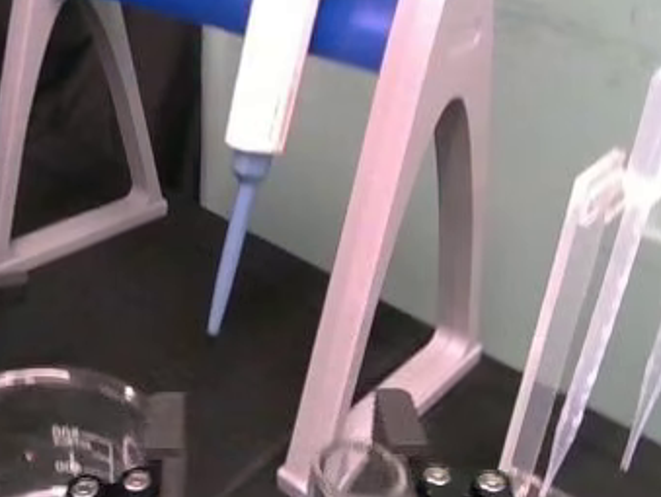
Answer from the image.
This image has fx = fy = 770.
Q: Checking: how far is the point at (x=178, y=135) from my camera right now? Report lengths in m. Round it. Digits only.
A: 1.04
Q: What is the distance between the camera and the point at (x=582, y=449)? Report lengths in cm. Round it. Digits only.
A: 45
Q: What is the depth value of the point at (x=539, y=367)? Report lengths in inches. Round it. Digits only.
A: 14
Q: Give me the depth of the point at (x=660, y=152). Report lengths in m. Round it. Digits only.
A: 0.30
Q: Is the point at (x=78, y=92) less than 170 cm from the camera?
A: Yes.
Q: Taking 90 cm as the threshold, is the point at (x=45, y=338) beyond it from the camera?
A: No.
